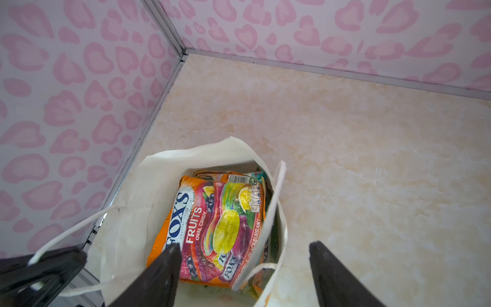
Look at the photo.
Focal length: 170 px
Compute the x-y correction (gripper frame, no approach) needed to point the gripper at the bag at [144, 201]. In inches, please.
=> 5.4 inches left, 3.0 inches down.
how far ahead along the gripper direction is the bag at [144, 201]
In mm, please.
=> 126 millimetres.
